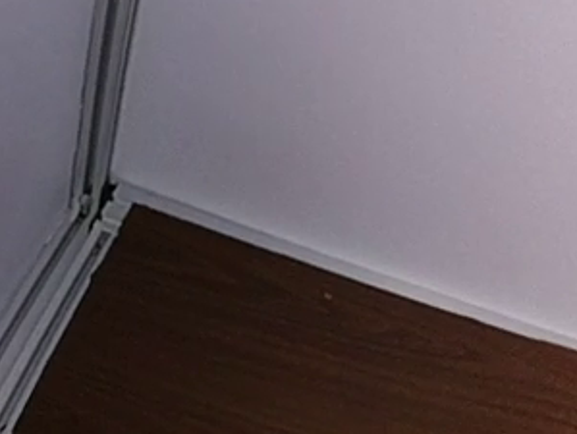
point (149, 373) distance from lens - 483 millimetres.
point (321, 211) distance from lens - 622 millimetres.
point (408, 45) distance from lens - 509 millimetres.
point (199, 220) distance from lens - 624 millimetres.
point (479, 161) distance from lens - 561 millimetres.
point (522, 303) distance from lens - 650 millimetres.
